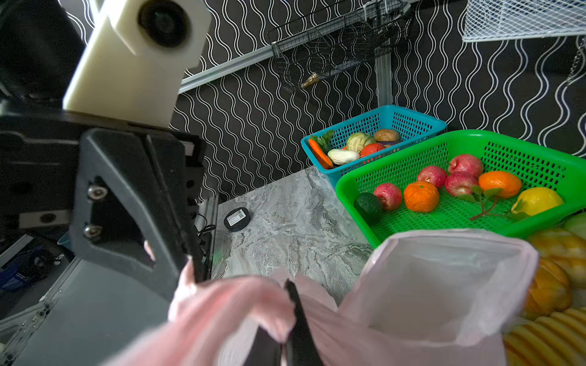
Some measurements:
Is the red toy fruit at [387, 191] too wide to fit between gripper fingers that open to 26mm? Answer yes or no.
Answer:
yes
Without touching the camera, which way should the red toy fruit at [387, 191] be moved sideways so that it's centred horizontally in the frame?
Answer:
left
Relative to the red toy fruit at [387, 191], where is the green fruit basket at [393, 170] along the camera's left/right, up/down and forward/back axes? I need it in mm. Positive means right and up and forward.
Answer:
[34, 46, 36]
